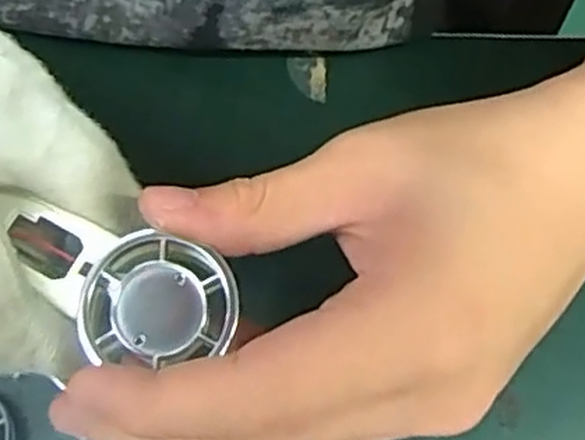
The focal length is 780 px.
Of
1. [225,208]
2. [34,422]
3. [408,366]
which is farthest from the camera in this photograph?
[34,422]

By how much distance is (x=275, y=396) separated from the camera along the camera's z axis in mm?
167

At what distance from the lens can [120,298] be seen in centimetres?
19.3

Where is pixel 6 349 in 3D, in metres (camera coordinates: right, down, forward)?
(-0.069, 0.031, 0.186)

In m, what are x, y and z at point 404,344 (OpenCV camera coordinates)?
(0.023, 0.025, 0.167)

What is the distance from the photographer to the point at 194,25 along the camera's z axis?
0.959 feet

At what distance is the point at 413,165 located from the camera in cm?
19.0

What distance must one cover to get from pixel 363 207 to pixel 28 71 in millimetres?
93

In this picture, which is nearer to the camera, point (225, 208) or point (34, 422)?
point (225, 208)

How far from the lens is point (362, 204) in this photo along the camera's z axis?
7.64 inches

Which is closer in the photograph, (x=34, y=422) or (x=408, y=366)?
(x=408, y=366)

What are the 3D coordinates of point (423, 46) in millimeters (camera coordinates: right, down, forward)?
(56, -75, 334)

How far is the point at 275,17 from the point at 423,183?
0.126 metres

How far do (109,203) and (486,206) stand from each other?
9.6cm

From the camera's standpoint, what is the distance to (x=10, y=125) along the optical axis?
0.188m

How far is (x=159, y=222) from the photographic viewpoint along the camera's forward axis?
191 mm

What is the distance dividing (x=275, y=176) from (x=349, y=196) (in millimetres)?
20

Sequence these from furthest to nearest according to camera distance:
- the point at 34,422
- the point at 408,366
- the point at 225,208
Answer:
the point at 34,422
the point at 225,208
the point at 408,366

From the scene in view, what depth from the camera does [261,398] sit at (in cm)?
16.8

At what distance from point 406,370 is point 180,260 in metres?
0.064

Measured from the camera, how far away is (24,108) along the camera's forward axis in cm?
19.1

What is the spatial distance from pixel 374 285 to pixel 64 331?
7.8cm
